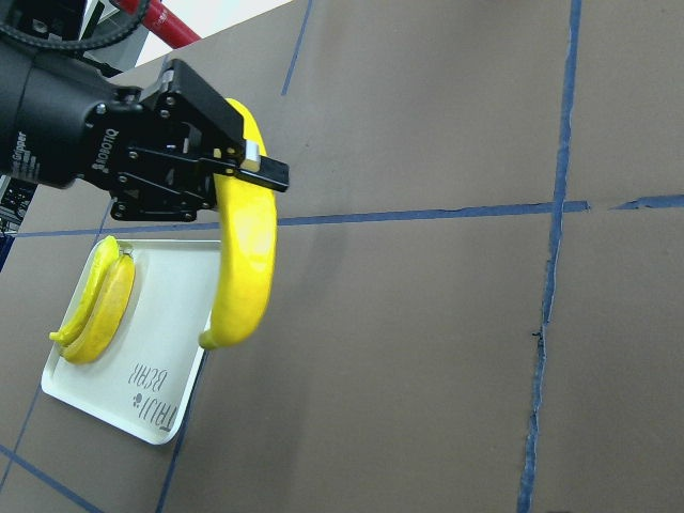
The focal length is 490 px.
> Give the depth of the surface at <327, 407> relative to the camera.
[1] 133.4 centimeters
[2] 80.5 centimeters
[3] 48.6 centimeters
[3] 48.6 centimeters
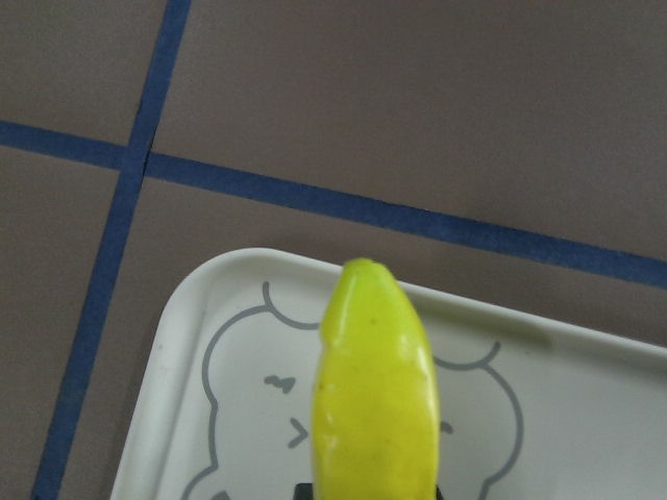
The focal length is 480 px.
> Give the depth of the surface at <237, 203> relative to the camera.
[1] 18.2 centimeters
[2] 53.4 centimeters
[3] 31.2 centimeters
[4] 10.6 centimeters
[1] 18.2 centimeters
